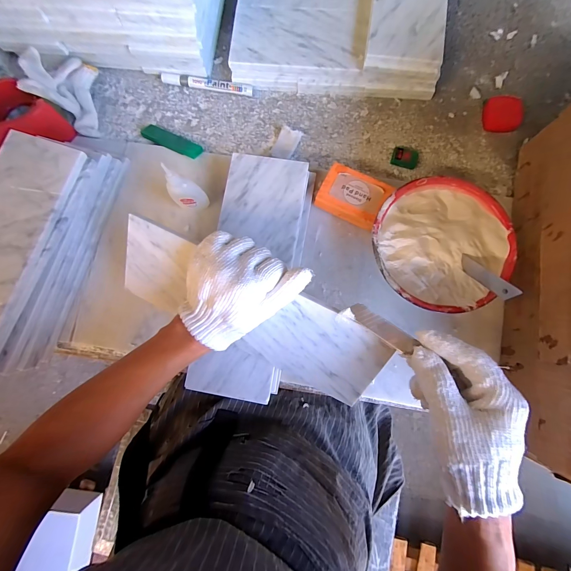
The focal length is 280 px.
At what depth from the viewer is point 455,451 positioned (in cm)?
21.2

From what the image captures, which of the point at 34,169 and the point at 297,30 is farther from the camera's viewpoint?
the point at 297,30

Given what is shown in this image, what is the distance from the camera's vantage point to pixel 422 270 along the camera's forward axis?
1.142 ft

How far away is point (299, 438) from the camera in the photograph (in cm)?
39.0

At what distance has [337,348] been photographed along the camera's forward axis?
0.961 ft

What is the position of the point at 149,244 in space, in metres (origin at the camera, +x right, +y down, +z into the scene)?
(-0.148, -0.044, 0.307)

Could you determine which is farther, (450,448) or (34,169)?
(34,169)

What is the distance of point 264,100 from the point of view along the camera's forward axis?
451mm

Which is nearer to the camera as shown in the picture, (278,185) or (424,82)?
(278,185)

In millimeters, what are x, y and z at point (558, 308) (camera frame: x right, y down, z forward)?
(275, 23, 285)

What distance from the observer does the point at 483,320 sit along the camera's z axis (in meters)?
0.375

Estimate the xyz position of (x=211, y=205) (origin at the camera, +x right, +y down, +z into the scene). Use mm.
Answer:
(-107, -117, 411)

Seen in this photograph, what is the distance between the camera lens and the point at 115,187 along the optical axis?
41.6cm

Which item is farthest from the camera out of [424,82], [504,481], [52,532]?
[52,532]

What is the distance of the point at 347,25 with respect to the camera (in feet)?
1.391

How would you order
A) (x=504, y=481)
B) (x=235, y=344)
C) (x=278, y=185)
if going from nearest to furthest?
(x=504, y=481), (x=235, y=344), (x=278, y=185)

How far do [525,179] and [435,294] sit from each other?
217 mm

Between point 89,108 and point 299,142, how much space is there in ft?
1.091

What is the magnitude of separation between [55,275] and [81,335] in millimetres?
87

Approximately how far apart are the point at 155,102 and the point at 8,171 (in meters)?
0.229

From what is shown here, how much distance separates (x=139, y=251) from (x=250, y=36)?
14.66 inches

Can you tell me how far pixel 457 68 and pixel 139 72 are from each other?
512mm

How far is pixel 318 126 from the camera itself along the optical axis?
1.441ft
